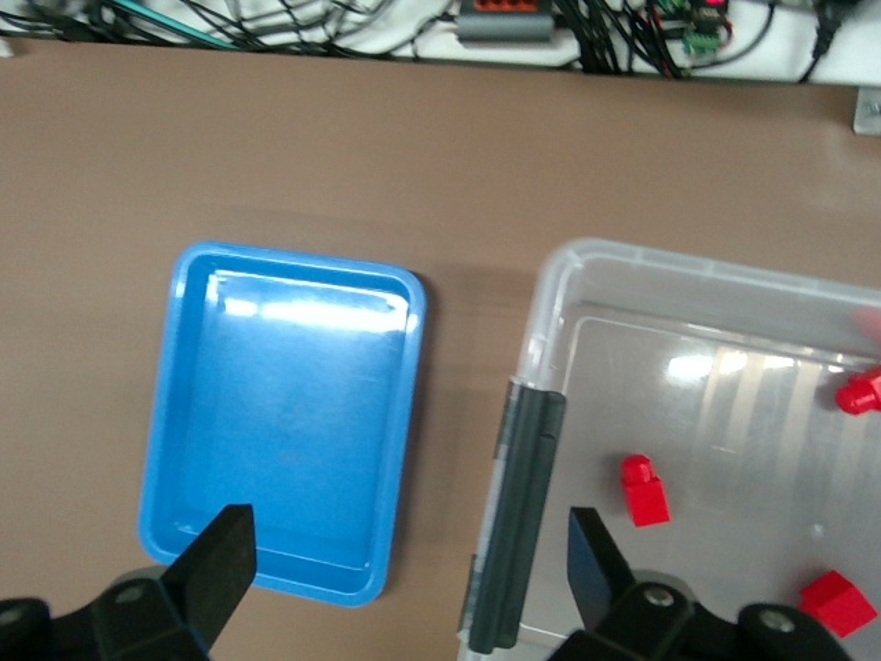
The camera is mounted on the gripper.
> In the approach direction, what's the distance between the fingertips and the blue tray at (289,364)? Use mm.
About 390 mm
> left shift needed to align gripper with the blue tray at (289,364)?
Yes
